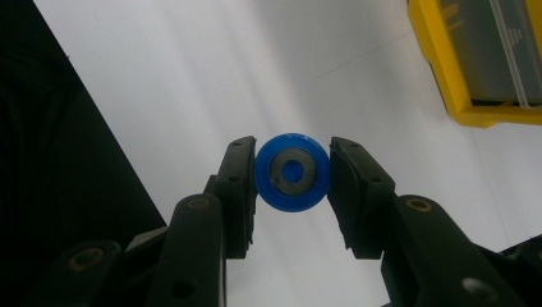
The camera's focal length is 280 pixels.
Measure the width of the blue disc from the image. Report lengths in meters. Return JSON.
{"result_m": 0.024}
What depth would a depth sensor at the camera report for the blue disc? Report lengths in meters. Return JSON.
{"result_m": 0.090}
